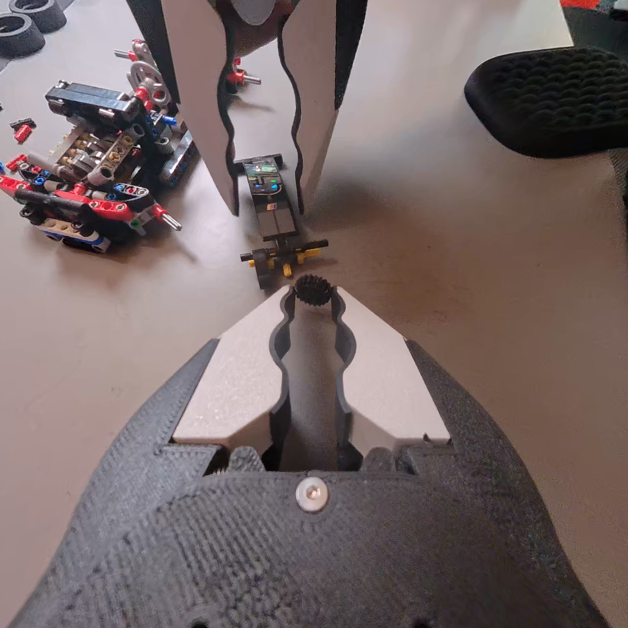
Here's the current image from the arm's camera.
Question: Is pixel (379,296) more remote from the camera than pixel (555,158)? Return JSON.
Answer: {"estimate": false}

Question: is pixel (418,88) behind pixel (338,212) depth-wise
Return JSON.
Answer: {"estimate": true}

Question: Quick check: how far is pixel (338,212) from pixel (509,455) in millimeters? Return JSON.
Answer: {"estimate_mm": 182}

